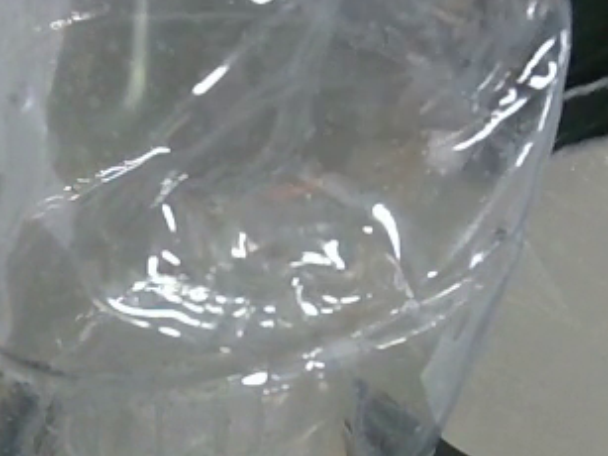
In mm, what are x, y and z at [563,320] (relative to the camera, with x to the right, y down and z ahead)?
(94, 35, 299)

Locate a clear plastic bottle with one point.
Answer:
[212, 227]

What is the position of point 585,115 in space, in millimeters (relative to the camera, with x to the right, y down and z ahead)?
(73, -29, 220)

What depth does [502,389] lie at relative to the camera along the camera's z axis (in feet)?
0.97

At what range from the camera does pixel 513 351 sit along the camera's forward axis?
0.973 feet

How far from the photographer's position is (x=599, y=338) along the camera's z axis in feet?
0.99

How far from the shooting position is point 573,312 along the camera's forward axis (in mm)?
299

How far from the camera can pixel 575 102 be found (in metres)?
0.22

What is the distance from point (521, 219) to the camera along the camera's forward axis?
0.29 m

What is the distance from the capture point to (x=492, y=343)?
0.29m

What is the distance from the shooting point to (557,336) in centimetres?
29.9
